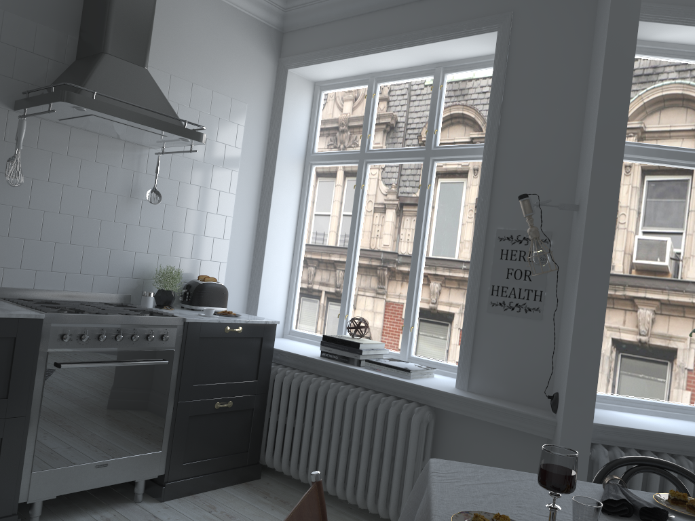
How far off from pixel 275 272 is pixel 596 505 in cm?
342

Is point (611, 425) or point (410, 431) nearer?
point (611, 425)

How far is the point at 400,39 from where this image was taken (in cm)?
385

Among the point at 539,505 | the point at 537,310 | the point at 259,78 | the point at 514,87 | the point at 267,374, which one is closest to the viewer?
the point at 539,505

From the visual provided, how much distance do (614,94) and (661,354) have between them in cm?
148

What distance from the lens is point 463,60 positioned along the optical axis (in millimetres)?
3904

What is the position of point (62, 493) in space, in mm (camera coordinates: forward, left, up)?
(2936, 1392, -1137)

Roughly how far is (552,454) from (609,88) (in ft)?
6.49

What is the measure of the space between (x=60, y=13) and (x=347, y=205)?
7.16ft

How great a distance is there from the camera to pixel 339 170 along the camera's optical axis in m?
4.57

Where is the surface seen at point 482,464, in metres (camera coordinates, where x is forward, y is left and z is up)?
(3.22, -0.72, -1.09)

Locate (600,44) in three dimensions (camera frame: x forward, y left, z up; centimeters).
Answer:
(286, -120, 103)

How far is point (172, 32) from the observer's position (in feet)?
12.7

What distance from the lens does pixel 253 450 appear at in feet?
12.7

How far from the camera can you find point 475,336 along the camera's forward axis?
10.9 ft

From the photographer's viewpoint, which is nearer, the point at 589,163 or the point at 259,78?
the point at 589,163

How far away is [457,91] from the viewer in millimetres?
3955

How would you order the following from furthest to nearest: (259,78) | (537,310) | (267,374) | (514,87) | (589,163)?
1. (259,78)
2. (267,374)
3. (514,87)
4. (537,310)
5. (589,163)

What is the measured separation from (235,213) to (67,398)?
186cm

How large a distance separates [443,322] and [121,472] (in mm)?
2059

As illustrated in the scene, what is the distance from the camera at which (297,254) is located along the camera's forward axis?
15.5ft

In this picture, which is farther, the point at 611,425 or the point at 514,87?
the point at 514,87

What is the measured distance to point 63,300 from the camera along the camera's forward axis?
346cm
